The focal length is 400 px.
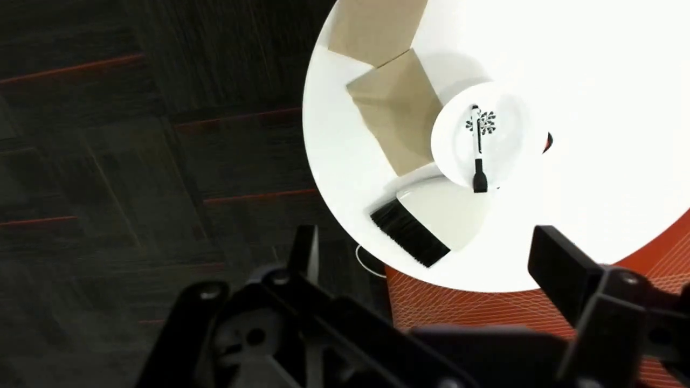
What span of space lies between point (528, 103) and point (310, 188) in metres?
1.051

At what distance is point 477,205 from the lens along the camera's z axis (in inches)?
24.55

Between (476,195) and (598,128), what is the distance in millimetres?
188

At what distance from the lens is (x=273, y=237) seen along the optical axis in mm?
1606

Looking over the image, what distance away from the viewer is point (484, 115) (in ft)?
1.814

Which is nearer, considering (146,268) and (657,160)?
(657,160)

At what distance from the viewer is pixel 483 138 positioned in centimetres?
57.0

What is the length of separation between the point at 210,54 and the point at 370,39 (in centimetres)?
92.2

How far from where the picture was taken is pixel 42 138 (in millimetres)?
1502

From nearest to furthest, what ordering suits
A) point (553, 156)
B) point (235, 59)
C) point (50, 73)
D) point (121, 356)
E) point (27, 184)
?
point (553, 156) → point (235, 59) → point (50, 73) → point (27, 184) → point (121, 356)

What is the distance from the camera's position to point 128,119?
4.670ft

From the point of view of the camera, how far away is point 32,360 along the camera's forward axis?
7.328 ft

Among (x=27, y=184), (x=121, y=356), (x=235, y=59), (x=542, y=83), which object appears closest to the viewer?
(x=542, y=83)

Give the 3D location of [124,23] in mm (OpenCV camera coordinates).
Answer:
(-714, -548, 1262)

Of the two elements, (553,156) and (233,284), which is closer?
(553,156)

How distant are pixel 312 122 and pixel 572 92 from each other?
1.186 ft

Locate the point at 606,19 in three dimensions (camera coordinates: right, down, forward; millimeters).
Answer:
(317, -217, 486)

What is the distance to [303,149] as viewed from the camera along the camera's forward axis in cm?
139.8

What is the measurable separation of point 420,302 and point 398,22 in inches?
31.26

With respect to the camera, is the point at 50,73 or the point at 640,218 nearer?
the point at 640,218

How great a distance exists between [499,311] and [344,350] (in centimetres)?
108.3

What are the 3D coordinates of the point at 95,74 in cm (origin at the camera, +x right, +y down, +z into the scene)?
(-86.4, -41.5, 135.4)

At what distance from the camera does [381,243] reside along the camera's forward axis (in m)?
0.684
